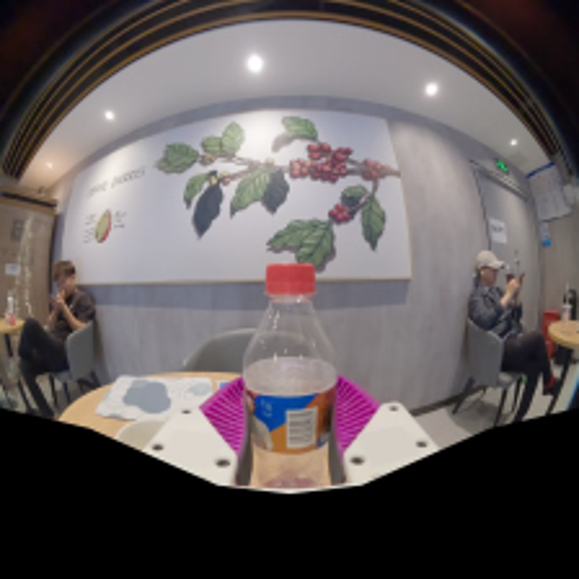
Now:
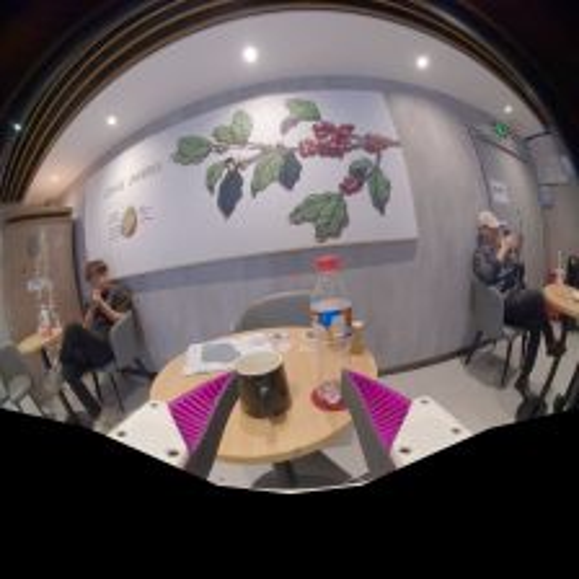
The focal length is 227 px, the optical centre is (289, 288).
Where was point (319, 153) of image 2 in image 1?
[310, 176]
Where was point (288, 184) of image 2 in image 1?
[271, 206]
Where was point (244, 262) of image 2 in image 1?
[212, 288]
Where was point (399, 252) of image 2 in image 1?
[389, 292]
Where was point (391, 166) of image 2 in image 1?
[388, 197]
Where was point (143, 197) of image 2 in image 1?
[121, 202]
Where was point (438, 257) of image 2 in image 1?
[431, 300]
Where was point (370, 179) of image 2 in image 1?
[364, 209]
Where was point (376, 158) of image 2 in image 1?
[372, 187]
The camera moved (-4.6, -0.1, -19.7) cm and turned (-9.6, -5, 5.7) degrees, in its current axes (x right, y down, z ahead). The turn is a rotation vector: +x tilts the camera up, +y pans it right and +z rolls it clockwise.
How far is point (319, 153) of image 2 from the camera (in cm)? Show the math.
Match in image 1: (310, 176)
Lens distortion: too large to triangulate
Depth ≈ 130.7 cm
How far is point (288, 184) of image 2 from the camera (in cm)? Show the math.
Match in image 1: (271, 206)
Lens distortion: too large to triangulate
Depth ≈ 136.9 cm
